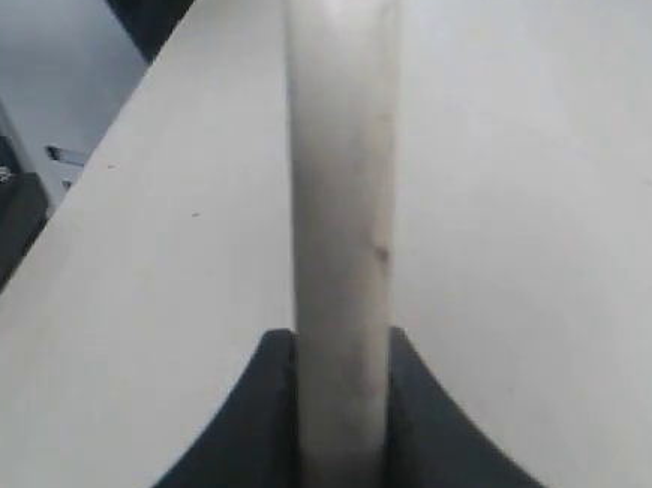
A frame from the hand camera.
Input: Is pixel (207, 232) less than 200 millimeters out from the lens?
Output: nope
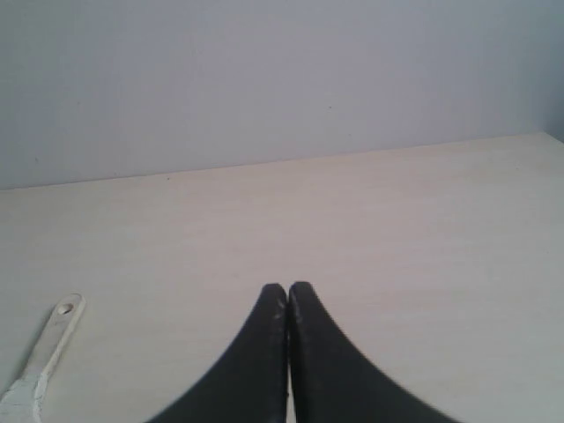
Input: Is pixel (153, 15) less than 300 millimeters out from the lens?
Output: nope
